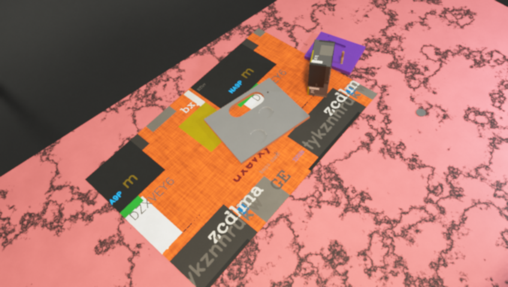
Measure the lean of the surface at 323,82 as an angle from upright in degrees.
0

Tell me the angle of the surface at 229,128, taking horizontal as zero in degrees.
0

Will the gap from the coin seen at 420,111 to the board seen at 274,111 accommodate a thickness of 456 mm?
no

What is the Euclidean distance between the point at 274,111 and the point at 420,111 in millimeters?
323

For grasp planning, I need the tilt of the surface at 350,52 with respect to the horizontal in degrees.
0

